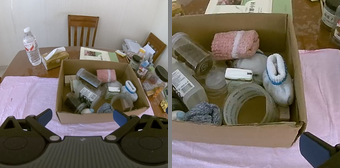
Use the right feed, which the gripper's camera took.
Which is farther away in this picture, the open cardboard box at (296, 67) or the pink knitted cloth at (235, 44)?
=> The pink knitted cloth
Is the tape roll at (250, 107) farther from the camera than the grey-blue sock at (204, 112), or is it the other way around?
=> The tape roll
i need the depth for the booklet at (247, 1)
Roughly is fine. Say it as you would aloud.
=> Five hundred thirty-one millimetres
